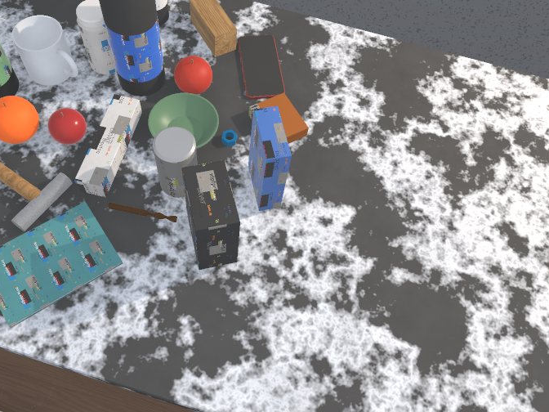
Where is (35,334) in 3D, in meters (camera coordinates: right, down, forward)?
(-0.356, 0.192, 0.794)

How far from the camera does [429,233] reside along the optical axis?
3.056 feet

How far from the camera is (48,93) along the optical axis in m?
0.993

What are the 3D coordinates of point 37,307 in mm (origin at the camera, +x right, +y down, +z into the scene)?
(-356, 153, 803)

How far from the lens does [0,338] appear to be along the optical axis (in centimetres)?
78.6

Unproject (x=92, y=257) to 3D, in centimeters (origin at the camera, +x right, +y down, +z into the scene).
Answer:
(-28.8, 8.1, 84.7)

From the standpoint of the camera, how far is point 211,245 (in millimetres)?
787

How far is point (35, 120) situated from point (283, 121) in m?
0.431

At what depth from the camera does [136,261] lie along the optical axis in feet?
2.821

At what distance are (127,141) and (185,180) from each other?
242mm

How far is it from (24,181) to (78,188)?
88 mm

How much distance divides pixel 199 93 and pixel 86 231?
13.10 inches

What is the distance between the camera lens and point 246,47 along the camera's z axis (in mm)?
1076

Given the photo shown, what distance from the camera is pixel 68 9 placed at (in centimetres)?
109.2

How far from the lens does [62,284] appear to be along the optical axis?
0.823 m

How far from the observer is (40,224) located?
2.867ft

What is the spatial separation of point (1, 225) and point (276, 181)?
455 mm
